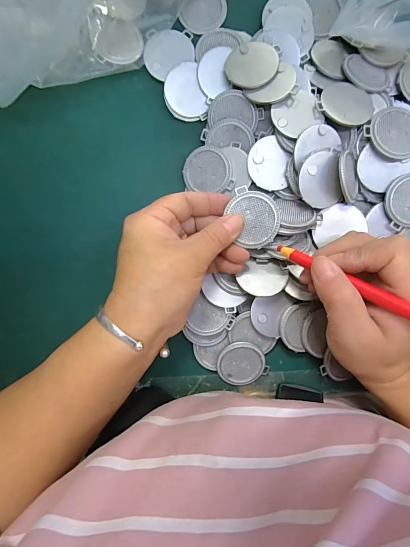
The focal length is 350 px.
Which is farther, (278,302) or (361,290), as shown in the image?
(278,302)

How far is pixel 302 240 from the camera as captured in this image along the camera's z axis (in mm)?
273

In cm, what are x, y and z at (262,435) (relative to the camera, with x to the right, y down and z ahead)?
(3.4, 9.6, 21.0)

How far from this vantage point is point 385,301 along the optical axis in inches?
7.93

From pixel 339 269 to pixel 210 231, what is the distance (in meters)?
0.087

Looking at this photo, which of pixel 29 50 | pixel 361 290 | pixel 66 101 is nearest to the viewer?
pixel 361 290

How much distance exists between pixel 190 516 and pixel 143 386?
5.56 inches

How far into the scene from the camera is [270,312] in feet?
0.919

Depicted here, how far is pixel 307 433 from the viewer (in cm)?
20.8

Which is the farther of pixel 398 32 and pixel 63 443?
pixel 398 32

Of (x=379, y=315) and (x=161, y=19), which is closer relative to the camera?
(x=379, y=315)

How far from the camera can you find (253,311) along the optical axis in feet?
0.912

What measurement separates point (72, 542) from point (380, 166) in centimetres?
29.5

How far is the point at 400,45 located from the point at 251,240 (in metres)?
0.203

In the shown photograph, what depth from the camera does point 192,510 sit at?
0.173 m

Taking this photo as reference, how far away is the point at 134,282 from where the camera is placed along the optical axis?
8.65 inches

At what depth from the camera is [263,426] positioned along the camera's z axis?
0.214 m

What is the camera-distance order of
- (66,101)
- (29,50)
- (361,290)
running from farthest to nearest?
(66,101) → (29,50) → (361,290)

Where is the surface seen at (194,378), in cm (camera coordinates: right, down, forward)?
(-0.9, 9.0, 30.4)

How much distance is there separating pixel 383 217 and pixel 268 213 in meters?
0.097

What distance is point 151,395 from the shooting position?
1.001 ft

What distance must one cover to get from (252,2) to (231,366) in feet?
1.004

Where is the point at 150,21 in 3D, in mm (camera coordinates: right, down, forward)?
(-43, -203, 280)
